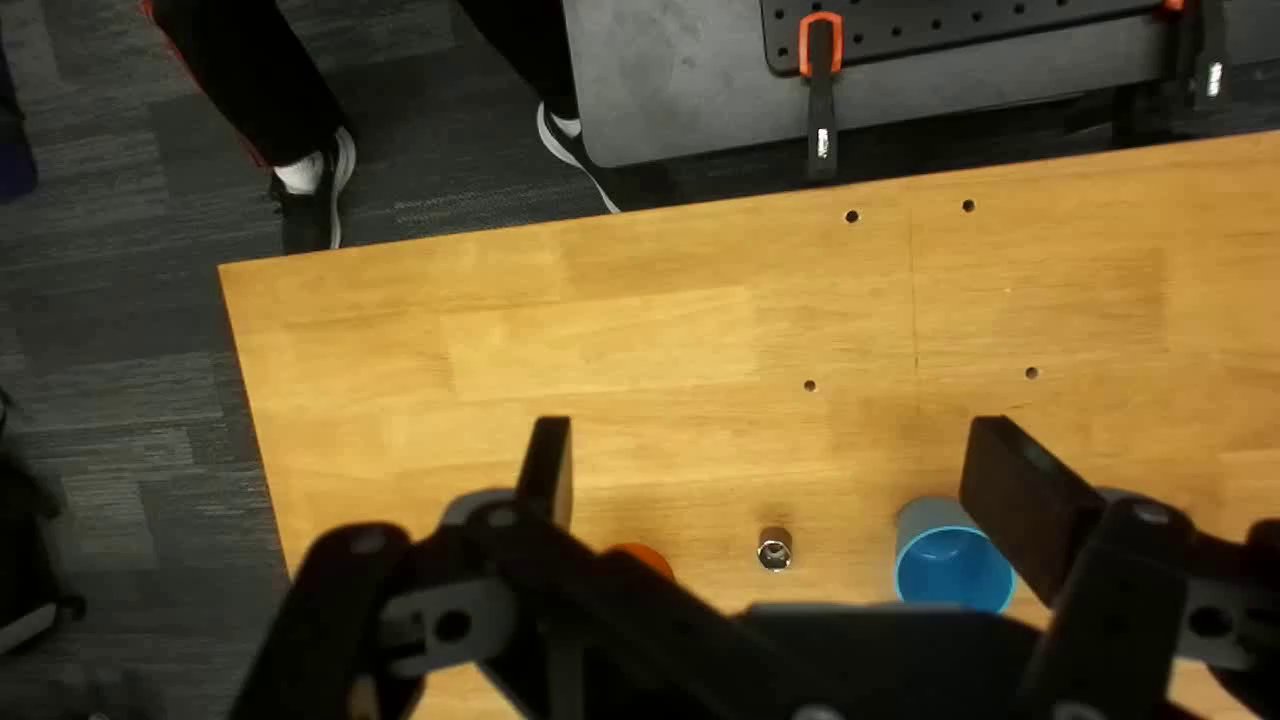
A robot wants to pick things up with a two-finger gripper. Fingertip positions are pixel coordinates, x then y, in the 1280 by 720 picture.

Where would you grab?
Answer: [[747, 541], [803, 553]]

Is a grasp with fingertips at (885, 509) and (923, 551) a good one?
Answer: Yes

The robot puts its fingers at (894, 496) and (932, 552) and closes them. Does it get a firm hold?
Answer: Yes

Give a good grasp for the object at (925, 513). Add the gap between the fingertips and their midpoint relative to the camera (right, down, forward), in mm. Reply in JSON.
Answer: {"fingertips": [[901, 501], [934, 541]], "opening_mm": 39, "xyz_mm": [206, 118, 548]}

